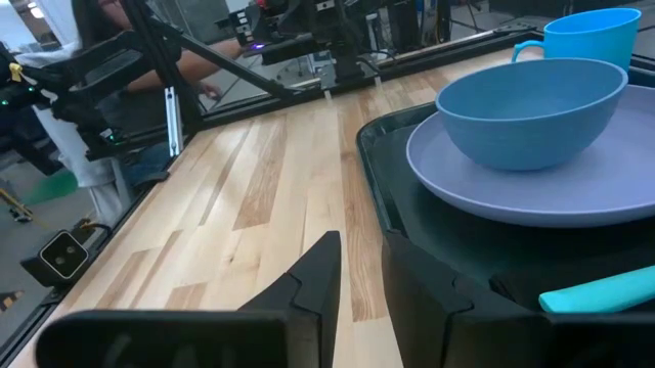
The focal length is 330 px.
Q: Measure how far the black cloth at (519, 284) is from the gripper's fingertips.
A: 175 mm
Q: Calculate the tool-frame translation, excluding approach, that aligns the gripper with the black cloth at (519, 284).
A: right: 120 mm; down: 88 mm
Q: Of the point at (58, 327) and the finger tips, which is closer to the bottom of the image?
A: the point at (58, 327)
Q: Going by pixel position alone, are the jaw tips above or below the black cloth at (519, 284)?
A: above
